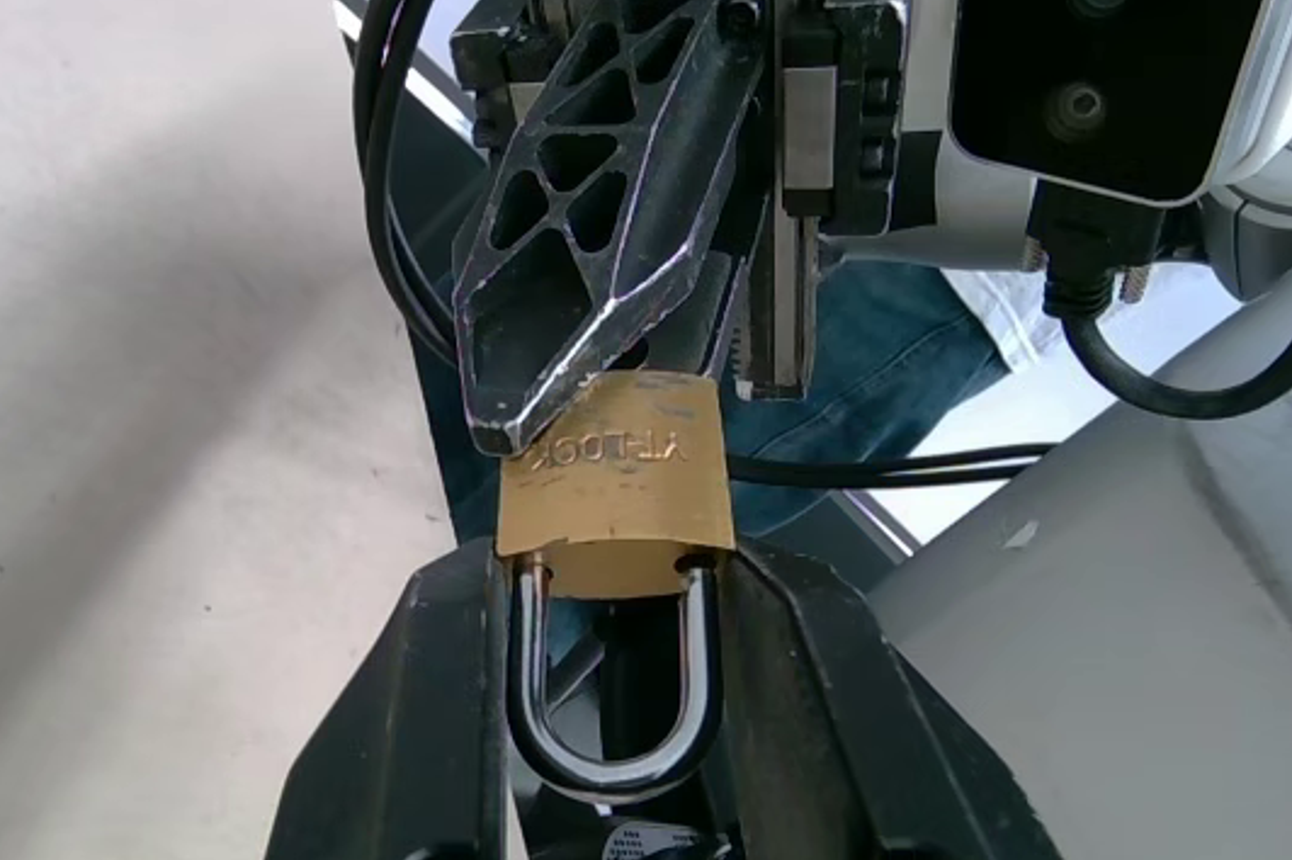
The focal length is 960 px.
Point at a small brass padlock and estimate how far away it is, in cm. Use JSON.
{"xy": [613, 484], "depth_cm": 9.5}
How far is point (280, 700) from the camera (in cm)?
23.2
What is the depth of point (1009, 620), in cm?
25.4
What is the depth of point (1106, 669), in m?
0.229
